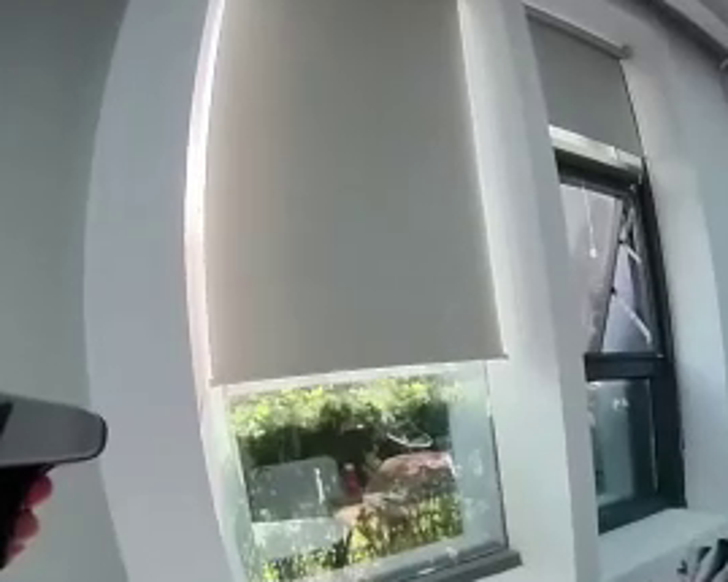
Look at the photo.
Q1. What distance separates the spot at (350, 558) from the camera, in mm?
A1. 1064 mm or so.

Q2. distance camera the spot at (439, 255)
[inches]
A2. Roughly 46.2 in.

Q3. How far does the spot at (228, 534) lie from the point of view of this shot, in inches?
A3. Estimated at 29.9 in.

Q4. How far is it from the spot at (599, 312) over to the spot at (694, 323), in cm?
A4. That's roughly 40.1 cm.

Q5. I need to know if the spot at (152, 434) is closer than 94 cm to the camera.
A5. Yes.

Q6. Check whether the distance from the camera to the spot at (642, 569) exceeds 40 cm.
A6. Yes.

